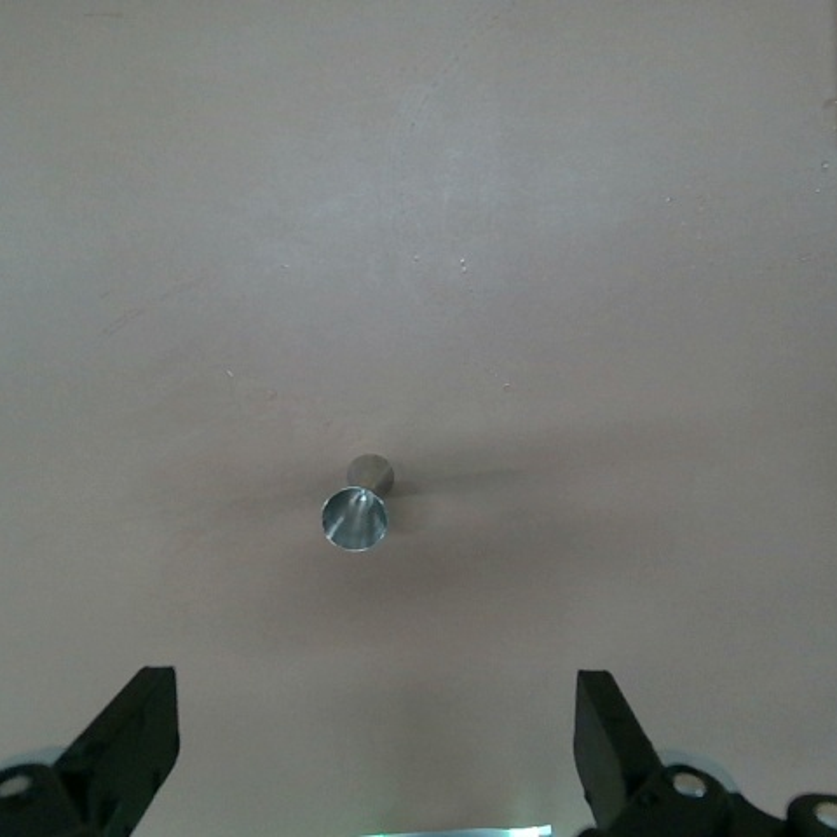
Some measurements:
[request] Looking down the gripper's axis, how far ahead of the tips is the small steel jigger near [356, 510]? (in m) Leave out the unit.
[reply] 0.332
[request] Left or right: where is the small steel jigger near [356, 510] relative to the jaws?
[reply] left
